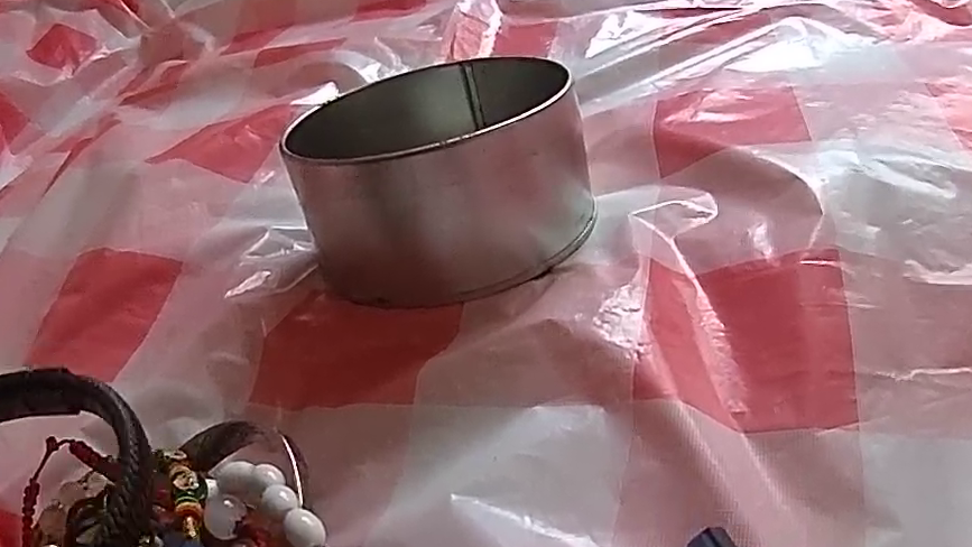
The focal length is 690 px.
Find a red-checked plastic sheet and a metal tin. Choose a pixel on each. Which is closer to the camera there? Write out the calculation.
Red-checked plastic sheet: pixel (892, 396), depth ≈ 13.7 cm
Metal tin: pixel (444, 195), depth ≈ 18.4 cm
Depths: 13.7 < 18.4
Closer: red-checked plastic sheet
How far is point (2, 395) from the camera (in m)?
0.146
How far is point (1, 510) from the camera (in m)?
0.180
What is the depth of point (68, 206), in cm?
27.2
